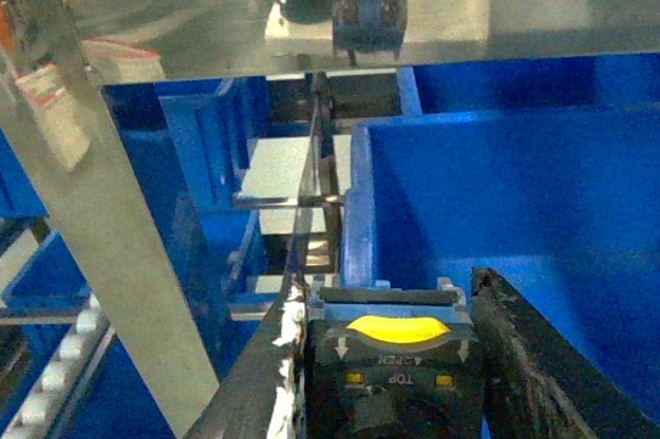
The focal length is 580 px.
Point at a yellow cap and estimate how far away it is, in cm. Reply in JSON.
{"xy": [412, 329], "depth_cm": 8.9}
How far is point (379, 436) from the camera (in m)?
0.077
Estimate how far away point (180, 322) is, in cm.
24.4
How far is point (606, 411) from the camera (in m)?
0.065
